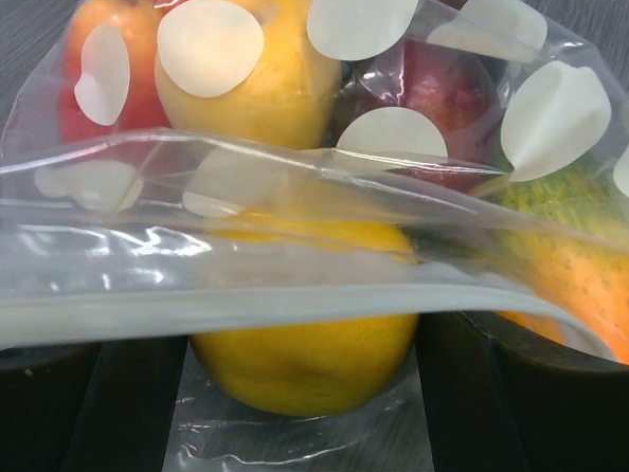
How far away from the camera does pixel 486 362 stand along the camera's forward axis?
0.08m

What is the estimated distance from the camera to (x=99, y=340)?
8.3 centimetres

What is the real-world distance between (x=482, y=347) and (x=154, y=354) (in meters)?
0.08

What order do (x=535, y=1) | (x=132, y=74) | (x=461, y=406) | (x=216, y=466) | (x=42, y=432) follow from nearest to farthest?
1. (x=42, y=432)
2. (x=461, y=406)
3. (x=132, y=74)
4. (x=216, y=466)
5. (x=535, y=1)

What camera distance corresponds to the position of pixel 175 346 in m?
0.12

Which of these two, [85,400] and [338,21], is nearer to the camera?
[85,400]

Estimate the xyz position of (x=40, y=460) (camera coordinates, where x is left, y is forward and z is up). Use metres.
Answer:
(0.044, 0.065, -0.036)

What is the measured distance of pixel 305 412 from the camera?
0.12 metres

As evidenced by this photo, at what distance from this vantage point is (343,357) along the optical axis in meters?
0.11

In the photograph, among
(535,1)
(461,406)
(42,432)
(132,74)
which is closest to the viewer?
(42,432)

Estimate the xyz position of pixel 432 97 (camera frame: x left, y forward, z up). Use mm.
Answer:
(-28, 99, 33)

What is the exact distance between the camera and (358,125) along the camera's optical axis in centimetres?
10.1

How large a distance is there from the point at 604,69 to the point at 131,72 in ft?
0.79

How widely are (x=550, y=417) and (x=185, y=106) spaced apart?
0.10 meters

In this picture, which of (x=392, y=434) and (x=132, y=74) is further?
(x=392, y=434)

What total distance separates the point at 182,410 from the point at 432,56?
0.14m

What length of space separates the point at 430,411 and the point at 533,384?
5.8 centimetres

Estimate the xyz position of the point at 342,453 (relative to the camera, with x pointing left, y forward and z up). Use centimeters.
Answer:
(-1.0, 15.0, -7.8)

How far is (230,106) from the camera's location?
0.11 metres

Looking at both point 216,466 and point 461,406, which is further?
point 216,466

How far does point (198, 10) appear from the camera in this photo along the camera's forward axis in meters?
0.11

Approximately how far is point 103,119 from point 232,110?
5.0 cm

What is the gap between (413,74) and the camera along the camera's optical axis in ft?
0.32
